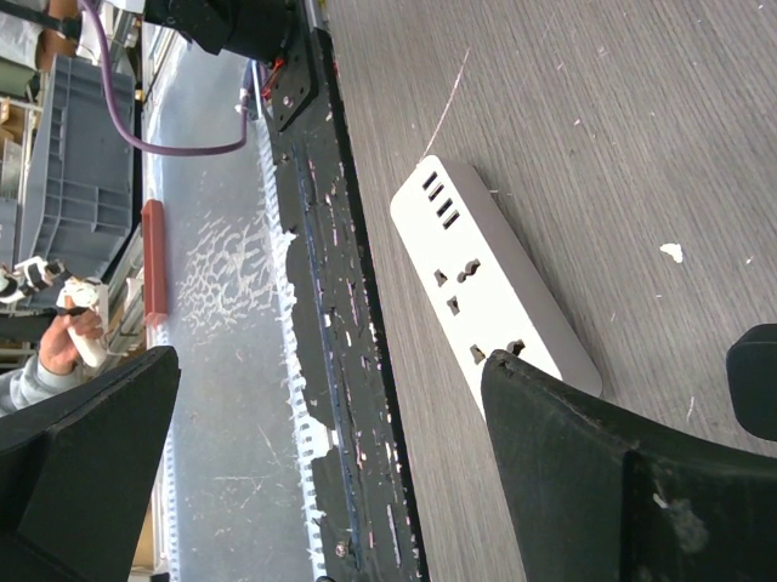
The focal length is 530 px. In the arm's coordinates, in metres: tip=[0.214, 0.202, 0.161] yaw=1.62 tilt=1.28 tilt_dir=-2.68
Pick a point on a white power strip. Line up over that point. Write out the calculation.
White power strip: at (498, 312)
Spot straight below the gripper: (600, 374)
Offset right in the picture ≈ -0.033 m
Offset up in the picture ≈ 0.031 m
Picture right, in the arm's axes = (cos(yaw), sin(yaw)) = (cos(1.62), sin(1.62)) = (-0.049, 0.999)
Picture up, in the arm's axes = (-sin(yaw), cos(yaw)) = (-0.999, -0.049)
Move = offset right × picture right + offset up × picture up = -0.033 × (-0.049, 0.999) + 0.031 × (-0.999, -0.049) = (-0.029, -0.034) m
New position = tip + move = (0.214, 0.202) + (-0.029, -0.034) = (0.185, 0.168) m
Distance to move = √((-0.029)² + (-0.034)²) = 0.045 m
Lined up already (within 0.02 m)? 0.045 ≥ 0.02, so no
